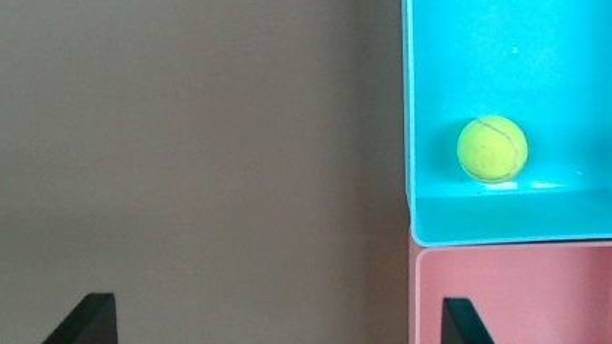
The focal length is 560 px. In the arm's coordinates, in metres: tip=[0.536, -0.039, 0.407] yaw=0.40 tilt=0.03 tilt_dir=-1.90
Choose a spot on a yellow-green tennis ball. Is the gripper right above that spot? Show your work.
Yellow-green tennis ball: pixel (493, 142)
Spot straight below the gripper: (313, 111)
Gap right in the picture ≈ 0.169 m
Gap up in the picture ≈ -0.022 m
Picture right, in the arm's axes = (cos(yaw), sin(yaw)) = (cos(0.40), sin(0.40)) = (0.921, 0.389)
Picture up, in the arm's axes = (-sin(yaw), cos(yaw)) = (-0.389, 0.921)
Move = gap right · picture right + gap up · picture up = 0.169 · (0.921, 0.389) + (-0.022) · (-0.389, 0.921) = (0.164, 0.045) m
Goal = tip + move = (0.536, -0.039) + (0.164, 0.045) = (0.700, 0.006) m
Distance to move = √(0.164² + 0.045²) = 0.170 m
Lined up (within 0.02 m)? 0.170 ≥ 0.02, so no
